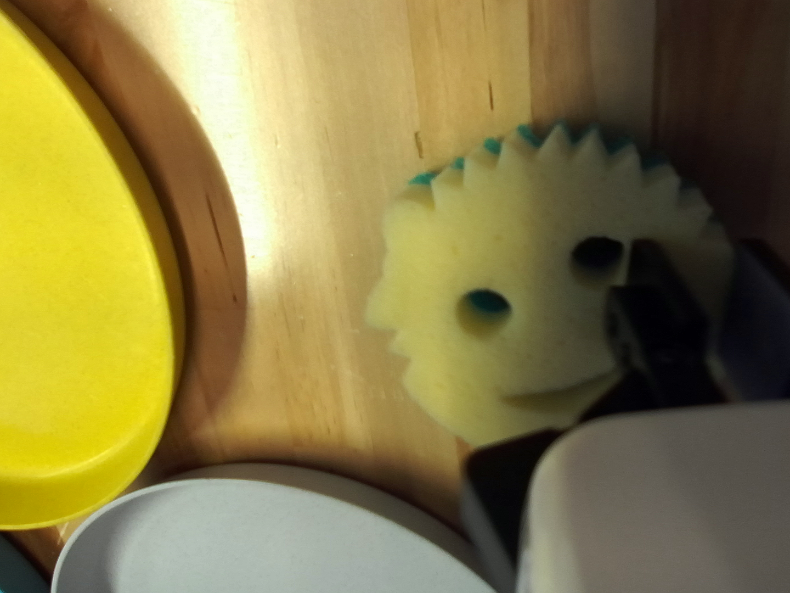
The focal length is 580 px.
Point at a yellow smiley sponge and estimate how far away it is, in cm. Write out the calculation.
Position in the image: (512, 229)
Edges: (409, 363), (671, 168)
Size in the image = sqrt((671 - 409)^2 + (363 - 168)^2) = 327 px
True size ≈ 9.1 cm
Distance = focal length * true size / size in the image = 580 * 9.1 / 327 = 16.1 cm
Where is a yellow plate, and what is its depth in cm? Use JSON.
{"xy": [58, 264], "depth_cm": 22.3}
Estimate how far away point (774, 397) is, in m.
0.127
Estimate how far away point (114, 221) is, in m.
0.210
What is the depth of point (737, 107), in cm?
16.4
